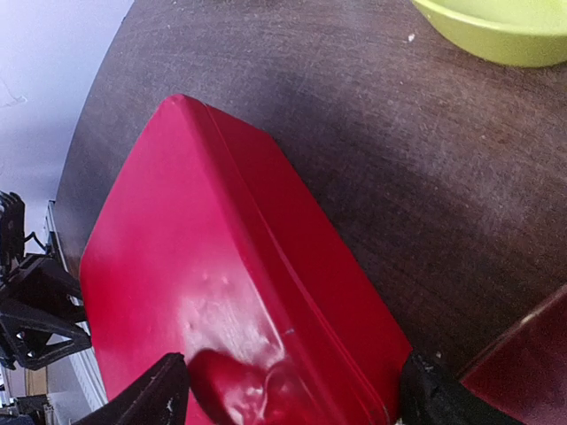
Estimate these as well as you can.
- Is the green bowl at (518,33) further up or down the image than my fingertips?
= up
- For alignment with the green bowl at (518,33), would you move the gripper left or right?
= right
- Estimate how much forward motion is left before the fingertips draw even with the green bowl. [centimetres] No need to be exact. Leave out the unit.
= 2
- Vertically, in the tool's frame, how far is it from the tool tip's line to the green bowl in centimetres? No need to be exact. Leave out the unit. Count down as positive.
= -11
